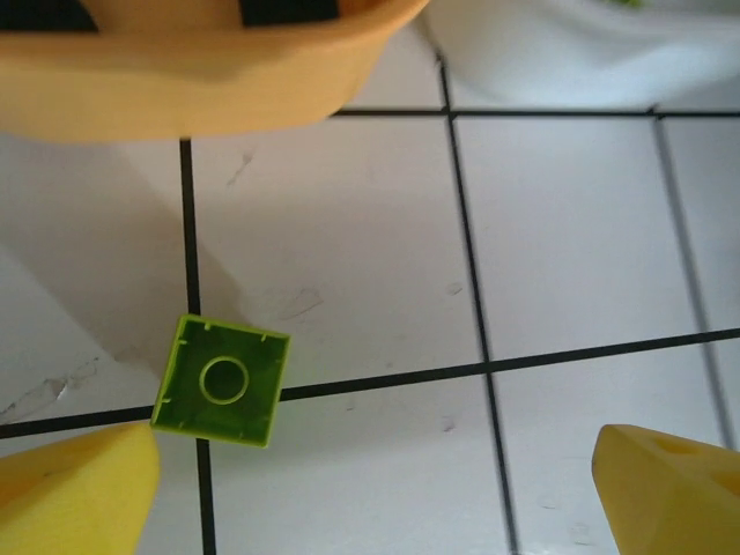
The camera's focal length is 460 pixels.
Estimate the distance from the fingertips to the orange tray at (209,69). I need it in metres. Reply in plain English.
The distance from the fingertips to the orange tray at (209,69) is 0.091m.
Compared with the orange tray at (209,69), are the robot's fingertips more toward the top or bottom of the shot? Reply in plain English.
The robot's fingertips are nearer the bottom of the shot than the orange tray at (209,69).
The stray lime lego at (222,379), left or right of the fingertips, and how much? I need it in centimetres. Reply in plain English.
Measured sideways from the fingers, the position of the stray lime lego at (222,379) is 4.4cm left.
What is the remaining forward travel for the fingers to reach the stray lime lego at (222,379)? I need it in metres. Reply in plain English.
The fingertips would draw even with the stray lime lego at (222,379) after a forward move of 0.037m.
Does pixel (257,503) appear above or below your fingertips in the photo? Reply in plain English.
Pixel (257,503) appears below the fingertips in the photo.
